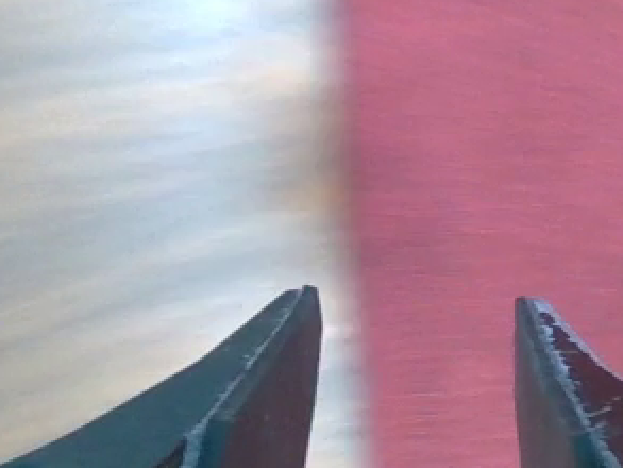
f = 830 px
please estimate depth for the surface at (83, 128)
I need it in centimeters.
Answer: 21.5 cm.
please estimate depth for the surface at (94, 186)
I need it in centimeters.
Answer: 21.9 cm.
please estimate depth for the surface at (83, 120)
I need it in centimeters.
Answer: 21.5 cm.
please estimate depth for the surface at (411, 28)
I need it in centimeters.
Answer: 20.2 cm.
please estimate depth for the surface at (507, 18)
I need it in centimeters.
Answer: 19.9 cm.
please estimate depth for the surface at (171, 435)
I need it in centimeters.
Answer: 8.9 cm.
